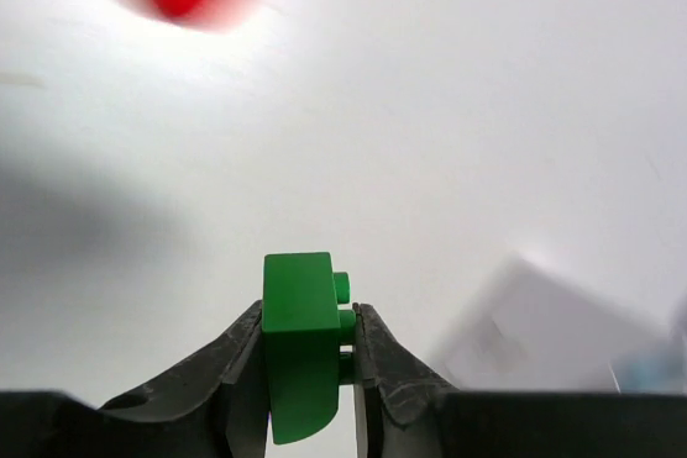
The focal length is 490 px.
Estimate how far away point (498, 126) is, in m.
0.328
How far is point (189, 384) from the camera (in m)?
0.083
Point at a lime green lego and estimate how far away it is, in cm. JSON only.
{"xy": [307, 328], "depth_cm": 11.7}
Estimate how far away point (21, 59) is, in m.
0.175
